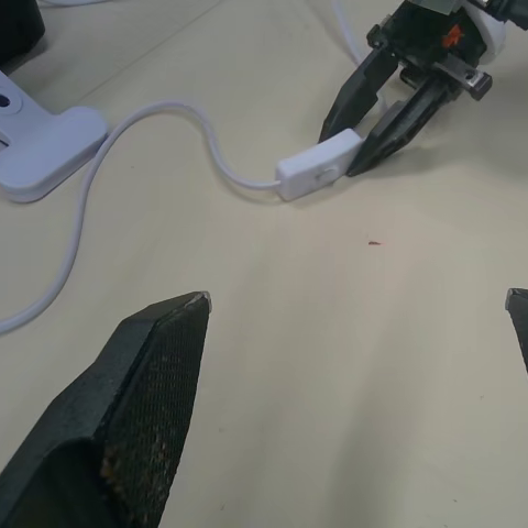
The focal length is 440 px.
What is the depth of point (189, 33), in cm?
36.3
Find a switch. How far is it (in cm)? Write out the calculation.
Pixel: (319, 179)
Edges: (279, 184), (361, 146)
Apparent size = √((361 - 279)² + (184 - 146)²) = 90 px
Real size ≈ 5.5 cm
Depth = focal length × real size / apparent size = 440 × 5.5 / 90 = 26.9 cm
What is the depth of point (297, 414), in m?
0.188
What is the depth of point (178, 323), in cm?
8.3
